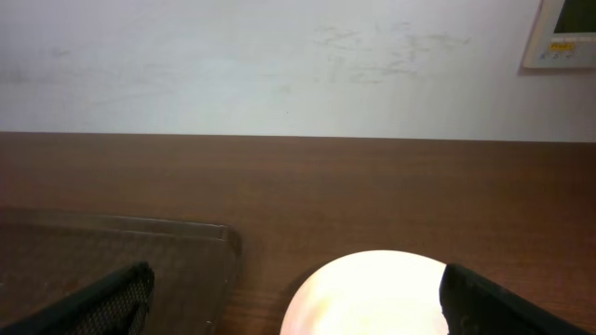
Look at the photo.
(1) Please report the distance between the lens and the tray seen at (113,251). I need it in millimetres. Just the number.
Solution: 348
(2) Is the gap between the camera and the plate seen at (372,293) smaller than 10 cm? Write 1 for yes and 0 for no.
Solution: 0
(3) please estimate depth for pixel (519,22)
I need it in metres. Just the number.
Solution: 0.479
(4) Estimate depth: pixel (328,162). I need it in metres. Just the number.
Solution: 0.525
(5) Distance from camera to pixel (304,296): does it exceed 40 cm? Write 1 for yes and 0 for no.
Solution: 0
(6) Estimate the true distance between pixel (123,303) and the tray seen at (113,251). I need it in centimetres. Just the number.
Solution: 32.1
